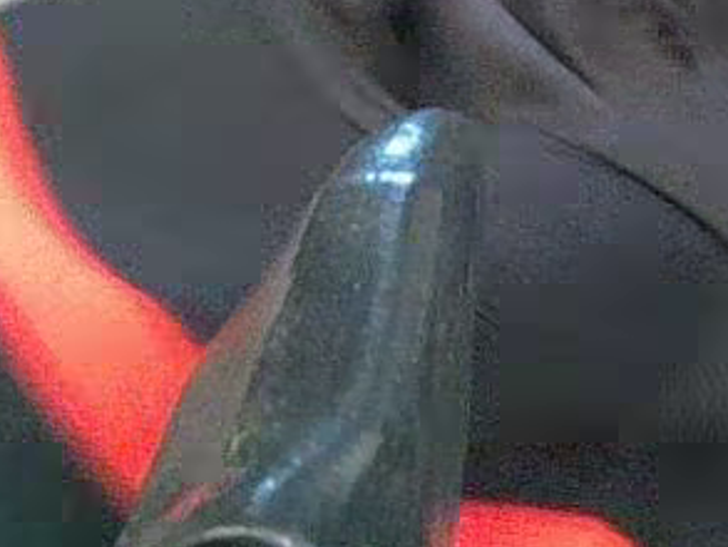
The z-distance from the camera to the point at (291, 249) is 2.9 in.
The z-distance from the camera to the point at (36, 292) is 6.1 in.
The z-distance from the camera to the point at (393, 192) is 2.9 in.
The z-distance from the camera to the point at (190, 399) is 2.5 in.
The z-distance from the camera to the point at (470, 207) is 3.2 in.
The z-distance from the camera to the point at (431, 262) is 2.8 in.
